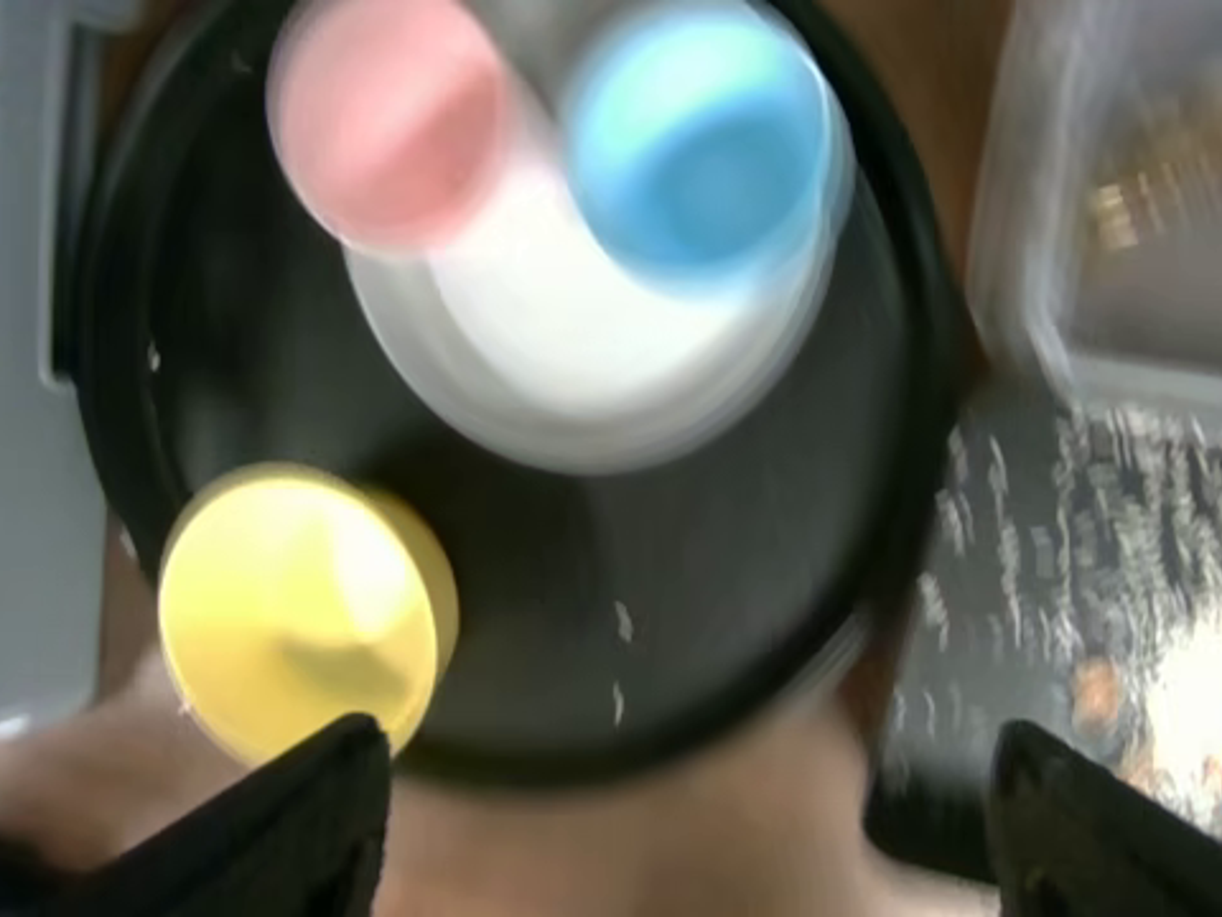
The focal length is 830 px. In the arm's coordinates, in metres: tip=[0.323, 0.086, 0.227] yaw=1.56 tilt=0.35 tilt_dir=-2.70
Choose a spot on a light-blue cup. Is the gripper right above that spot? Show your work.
Light-blue cup: at (709, 156)
Spot straight below the gripper: (780, 478)
Offset right in the image ≈ -0.020 m
Offset up in the image ≈ 0.107 m
Image right, in the arm's axes = (cos(yaw), sin(yaw)) = (cos(1.56), sin(1.56)) = (0.011, 1.000)
Image up, in the arm's axes = (-sin(yaw), cos(yaw)) = (-1.000, 0.011)
Move = offset right · image right + offset up · image up = -0.020 · (0.011, 1.000) + 0.107 · (-1.000, 0.011) = (-0.107, -0.019) m
Goal = tip + move = (0.323, 0.086) + (-0.107, -0.019) = (0.216, 0.067) m
Distance to move = √((-0.107)² + (-0.019)²) = 0.109 m
Lined up (within 0.02 m)? 0.109 ≥ 0.02, so no
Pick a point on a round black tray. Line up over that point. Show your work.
Round black tray: at (675, 587)
Spot straight below the gripper: (780, 478)
Offset right in the image ≈ -0.043 m
Offset up in the image ≈ -0.046 m
Image right, in the arm's axes = (cos(yaw), sin(yaw)) = (cos(1.56), sin(1.56)) = (0.011, 1.000)
Image up, in the arm's axes = (-sin(yaw), cos(yaw)) = (-1.000, 0.011)
Move = offset right · image right + offset up · image up = -0.043 · (0.011, 1.000) + (-0.046) · (-1.000, 0.011) = (0.046, -0.044) m
Goal = tip + move = (0.323, 0.086) + (0.046, -0.044) = (0.369, 0.042) m
Distance to move = √(0.046² + (-0.044)²) = 0.064 m
Lined up before the move (within 0.02 m)? 0.064 ≥ 0.02, so no
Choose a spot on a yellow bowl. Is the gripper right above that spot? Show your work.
Yellow bowl: at (309, 594)
Spot straight below the gripper: (780, 478)
Offset right in the image ≈ -0.206 m
Offset up in the image ≈ -0.057 m
Image right, in the arm's axes = (cos(yaw), sin(yaw)) = (cos(1.56), sin(1.56)) = (0.011, 1.000)
Image up, in the arm's axes = (-sin(yaw), cos(yaw)) = (-1.000, 0.011)
Move = offset right · image right + offset up · image up = -0.206 · (0.011, 1.000) + (-0.057) · (-1.000, 0.011) = (0.055, -0.207) m
Goal = tip + move = (0.323, 0.086) + (0.055, -0.207) = (0.378, -0.121) m
Distance to move = √(0.055² + (-0.207)²) = 0.214 m
Lined up (within 0.02 m)? 0.214 ≥ 0.02, so no
